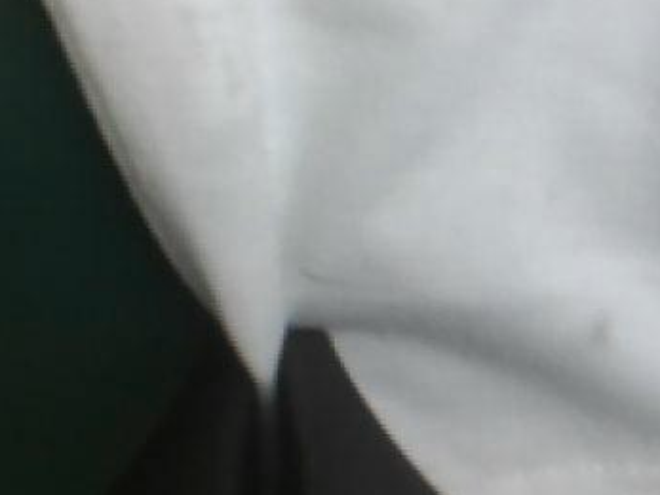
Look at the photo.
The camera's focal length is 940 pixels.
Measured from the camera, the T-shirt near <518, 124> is 102 mm away.
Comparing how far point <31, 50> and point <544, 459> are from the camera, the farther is point <544, 459>.
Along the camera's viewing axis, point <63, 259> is 102 mm out.
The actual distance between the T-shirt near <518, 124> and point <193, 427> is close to 46 mm.
